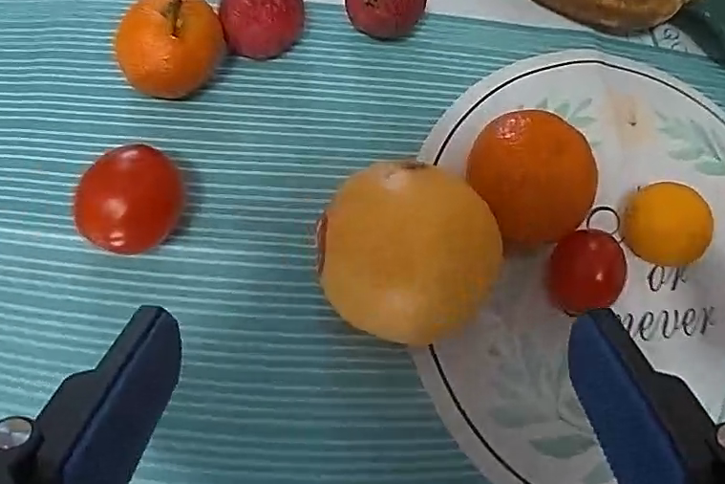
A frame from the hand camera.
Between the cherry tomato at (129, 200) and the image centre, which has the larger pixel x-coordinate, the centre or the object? The centre.
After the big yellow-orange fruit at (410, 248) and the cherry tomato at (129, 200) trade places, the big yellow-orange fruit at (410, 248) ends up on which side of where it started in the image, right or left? Left.
